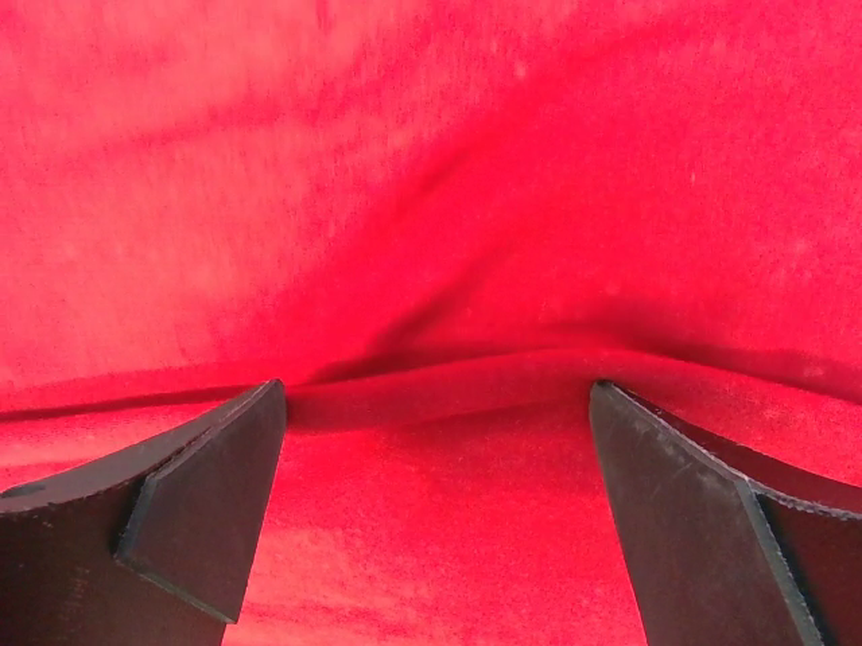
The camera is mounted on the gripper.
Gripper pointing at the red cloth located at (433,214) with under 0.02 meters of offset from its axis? no
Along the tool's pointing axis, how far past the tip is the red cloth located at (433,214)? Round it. Around 0.03 meters to go.
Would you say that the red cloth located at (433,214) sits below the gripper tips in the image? No.
